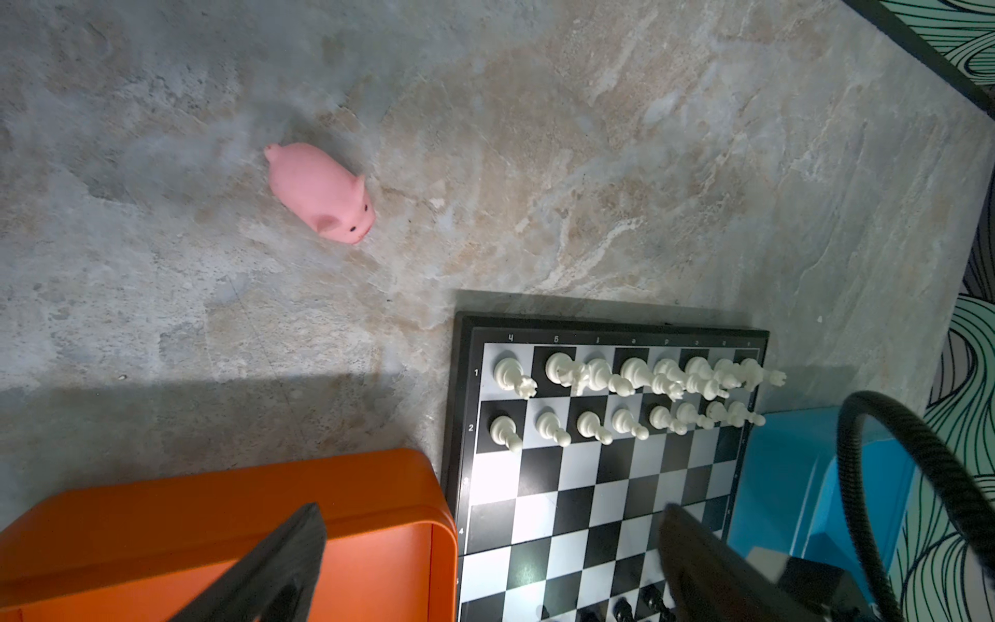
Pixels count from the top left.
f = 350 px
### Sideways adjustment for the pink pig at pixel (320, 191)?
left: 7 centimetres

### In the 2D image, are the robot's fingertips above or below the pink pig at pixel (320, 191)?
below

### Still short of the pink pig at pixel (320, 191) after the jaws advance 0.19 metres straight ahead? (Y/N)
N

